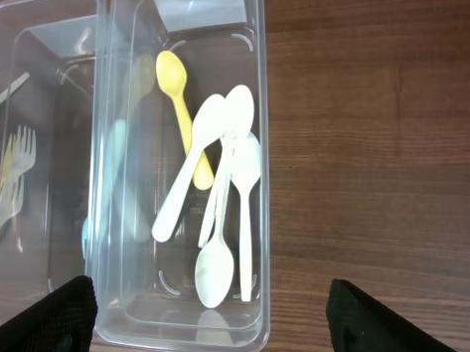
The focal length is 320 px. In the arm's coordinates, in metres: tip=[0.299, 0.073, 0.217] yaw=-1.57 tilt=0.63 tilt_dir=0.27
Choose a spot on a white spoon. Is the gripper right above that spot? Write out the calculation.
White spoon: at (208, 127)
Going straight down, the gripper lands at: (255, 252)
Gap right in the image ≈ -0.045 m
Gap up in the image ≈ 0.123 m
Image right, in the arm's axes = (cos(yaw), sin(yaw)) = (cos(-1.57), sin(-1.57)) = (0.001, -1.000)
Image up, in the arm's axes = (-sin(yaw), cos(yaw)) = (1.000, 0.001)
Move = gap right × image right + gap up × image up = -0.045 × (0.001, -1.000) + 0.123 × (1.000, 0.001) = (0.123, 0.045) m
Goal = tip + move = (0.299, 0.073) + (0.123, 0.045) = (0.422, 0.118) m
Distance to move = √(0.123² + 0.045²) = 0.131 m
Lined up (within 0.02 m)? 0.131 ≥ 0.02, so no
